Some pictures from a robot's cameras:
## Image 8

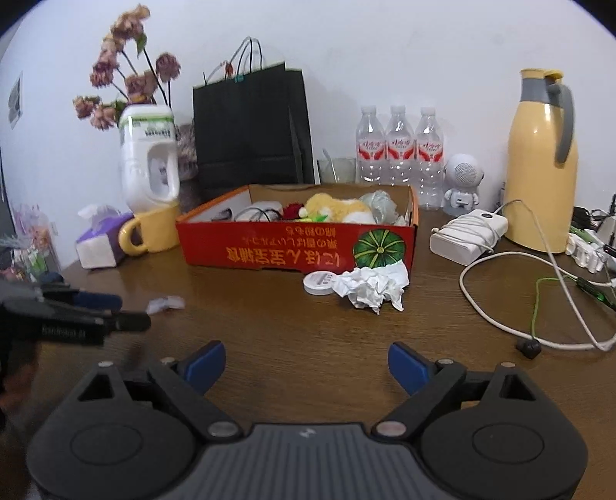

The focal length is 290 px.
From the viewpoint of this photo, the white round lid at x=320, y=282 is 12.4 inches away.
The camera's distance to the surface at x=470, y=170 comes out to 18.6 inches.
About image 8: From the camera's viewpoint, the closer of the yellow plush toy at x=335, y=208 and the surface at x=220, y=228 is the surface at x=220, y=228.
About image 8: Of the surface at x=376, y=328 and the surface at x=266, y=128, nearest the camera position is the surface at x=376, y=328.
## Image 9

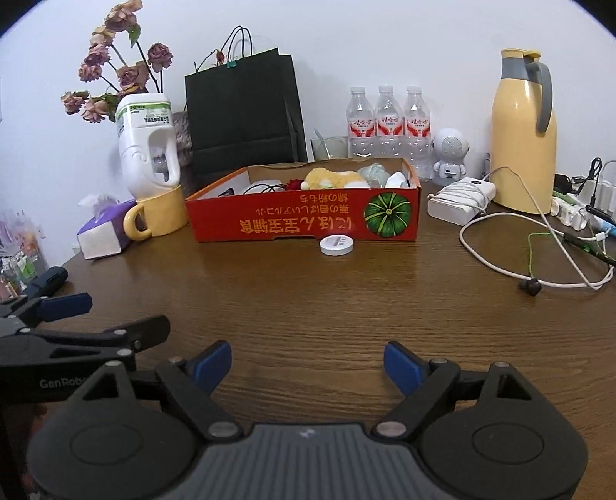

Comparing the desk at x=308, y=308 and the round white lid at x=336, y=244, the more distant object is the round white lid.
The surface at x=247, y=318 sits 10.0 inches from the camera.
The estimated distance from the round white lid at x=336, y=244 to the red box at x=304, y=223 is 2.1 inches.
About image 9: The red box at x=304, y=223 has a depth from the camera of 14.3 inches.
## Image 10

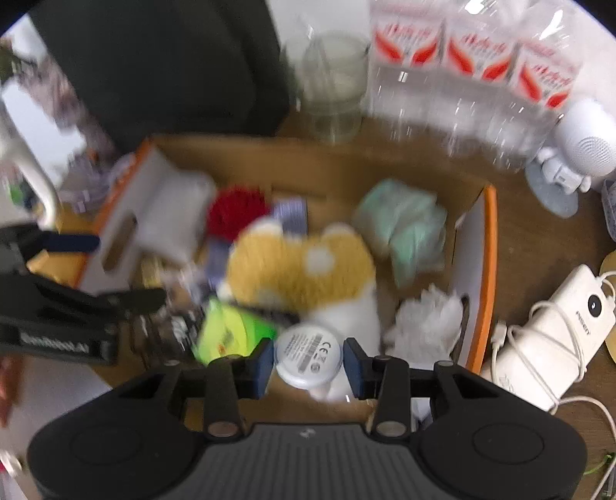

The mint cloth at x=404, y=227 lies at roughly 7.9 inches from the camera.
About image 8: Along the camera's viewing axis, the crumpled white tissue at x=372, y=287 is 10.3 inches out.
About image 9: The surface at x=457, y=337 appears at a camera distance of 7.9 inches.
